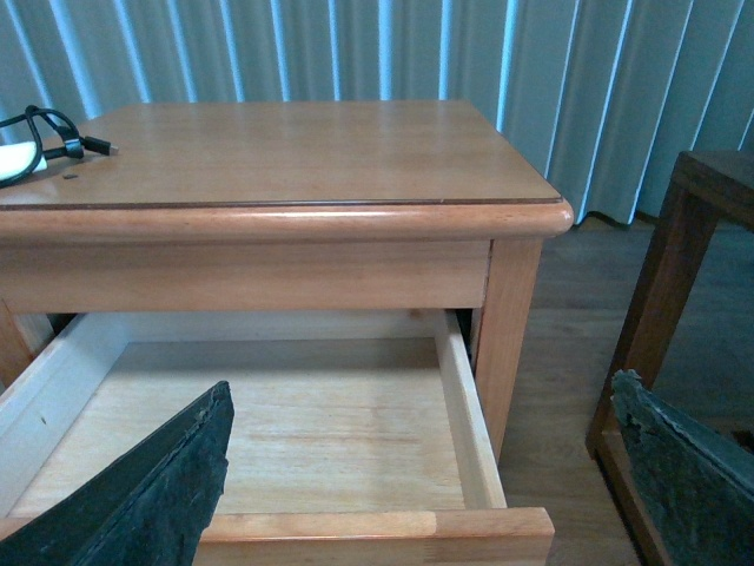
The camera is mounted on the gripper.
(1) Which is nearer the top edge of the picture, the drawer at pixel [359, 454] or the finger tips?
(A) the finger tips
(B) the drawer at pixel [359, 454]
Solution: A
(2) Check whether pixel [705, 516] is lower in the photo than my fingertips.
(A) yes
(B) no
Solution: A
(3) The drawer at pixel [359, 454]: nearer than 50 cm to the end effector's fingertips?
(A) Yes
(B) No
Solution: A
